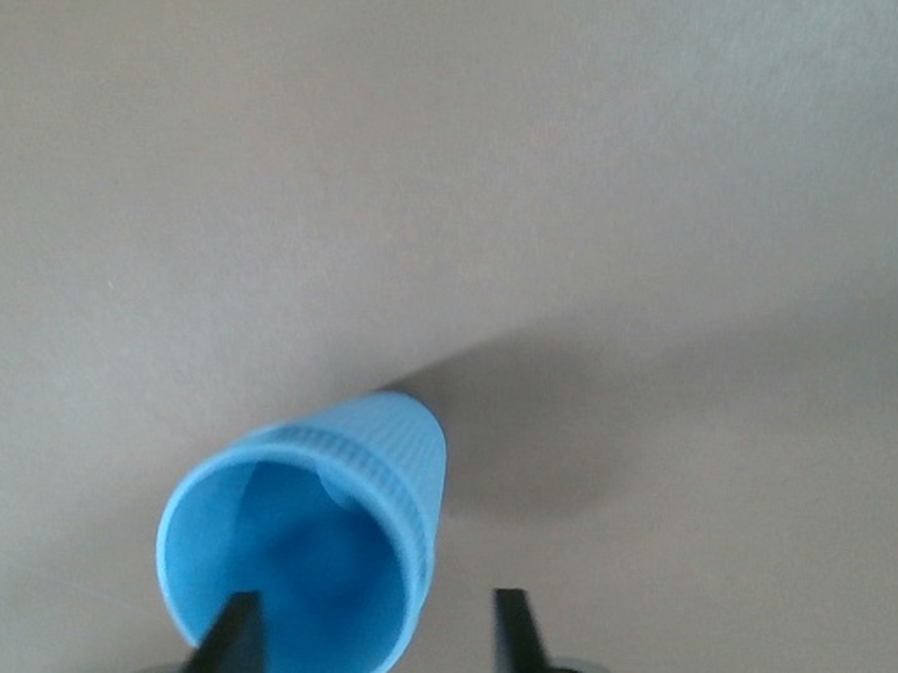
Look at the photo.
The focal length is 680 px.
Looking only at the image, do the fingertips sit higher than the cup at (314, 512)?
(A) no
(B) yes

(A)

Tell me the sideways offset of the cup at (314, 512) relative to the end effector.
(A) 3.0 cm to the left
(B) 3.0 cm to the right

(A)

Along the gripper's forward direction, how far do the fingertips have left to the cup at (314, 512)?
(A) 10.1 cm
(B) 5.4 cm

(A)

